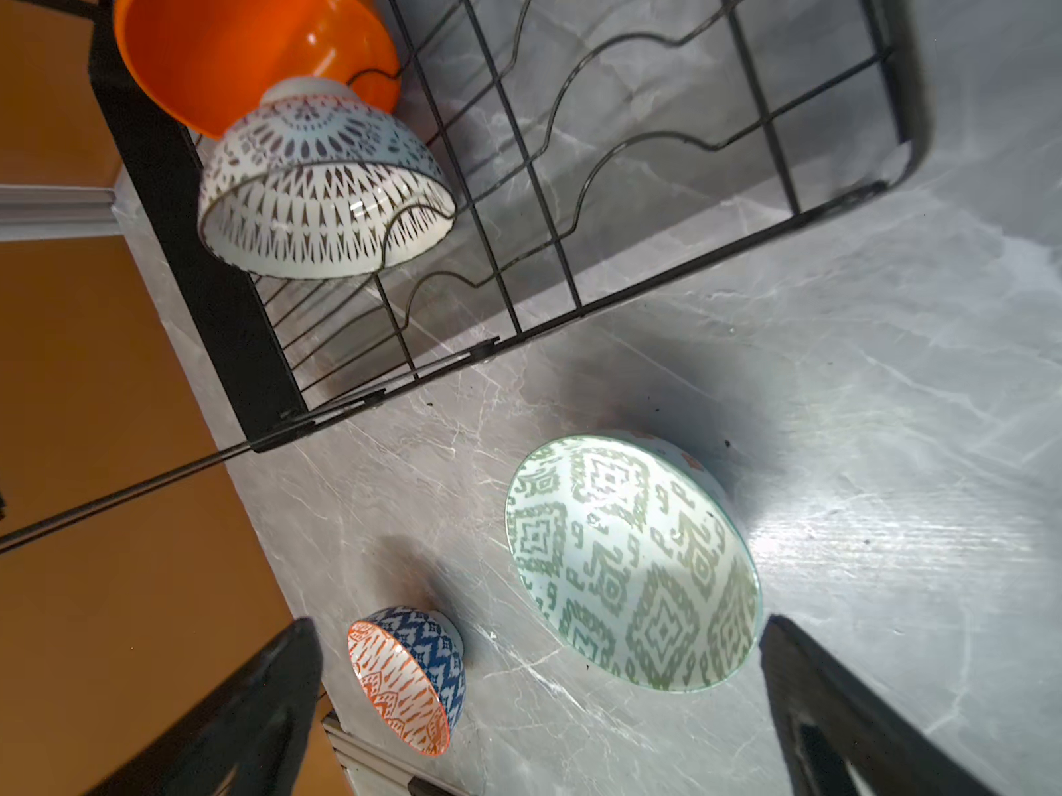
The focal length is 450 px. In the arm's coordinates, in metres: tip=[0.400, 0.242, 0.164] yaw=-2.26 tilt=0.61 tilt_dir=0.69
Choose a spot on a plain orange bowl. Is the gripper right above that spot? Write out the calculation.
Plain orange bowl: pixel (207, 54)
Where the gripper would land: (714, 402)
Gap right in the image ~ -0.227 m
Gap up in the image ~ 0.143 m
Image right, in the arm's axes = (cos(yaw), sin(yaw)) = (cos(-2.26), sin(-2.26)) = (-0.636, -0.772)
Image up, in the arm's axes = (-sin(yaw), cos(yaw)) = (0.772, -0.636)
Move = gap right * image right + gap up * image up = -0.227 * (-0.636, -0.772) + 0.143 * (0.772, -0.636) = (0.255, 0.084) m
Goal = tip + move = (0.400, 0.242) + (0.255, 0.084) = (0.655, 0.326) m
Distance to move = sqrt(0.255**2 + 0.084**2) = 0.268 m
Lined up (within 0.02 m)? 0.268 >= 0.02, so no
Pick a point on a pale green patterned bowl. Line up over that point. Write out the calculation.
Pale green patterned bowl: pixel (628, 545)
Where the gripper would land: (714, 402)
Gap right in the image ~ -0.033 m
Gap up in the image ~ -0.086 m
Image right, in the arm's axes = (cos(yaw), sin(yaw)) = (cos(-2.26), sin(-2.26)) = (-0.636, -0.772)
Image up, in the arm's axes = (-sin(yaw), cos(yaw)) = (0.772, -0.636)
Move = gap right * image right + gap up * image up = -0.033 * (-0.636, -0.772) + (-0.086) * (0.772, -0.636) = (-0.045, 0.080) m
Goal = tip + move = (0.400, 0.242) + (-0.045, 0.080) = (0.355, 0.322) m
Distance to move = sqrt((-0.045)**2 + 0.080**2) = 0.092 m
Lined up to begin with (within 0.02 m)? 0.092 >= 0.02, so no
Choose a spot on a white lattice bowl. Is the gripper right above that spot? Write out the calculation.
White lattice bowl: pixel (322, 184)
Where the gripper would land: (714, 402)
Gap right in the image ~ -0.210 m
Gap up in the image ~ 0.091 m
Image right, in the arm's axes = (cos(yaw), sin(yaw)) = (cos(-2.26), sin(-2.26)) = (-0.636, -0.772)
Image up, in the arm's axes = (-sin(yaw), cos(yaw)) = (0.772, -0.636)
Move = gap right * image right + gap up * image up = -0.210 * (-0.636, -0.772) + 0.091 * (0.772, -0.636) = (0.204, 0.104) m
Goal = tip + move = (0.400, 0.242) + (0.204, 0.104) = (0.604, 0.346) m
Distance to move = sqrt(0.204**2 + 0.104**2) = 0.229 m
Lined up (within 0.02 m)? 0.229 >= 0.02, so no
